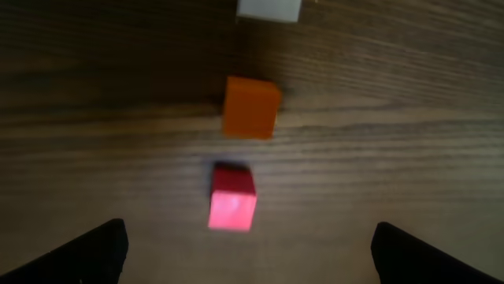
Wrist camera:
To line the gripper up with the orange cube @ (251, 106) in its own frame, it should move 1 millimeter to the left and 35 millimeters up.
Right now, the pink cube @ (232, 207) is 49 millimeters from the gripper tips.
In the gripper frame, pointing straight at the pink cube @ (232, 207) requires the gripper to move down.
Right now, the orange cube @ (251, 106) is 59 millimeters from the gripper tips.
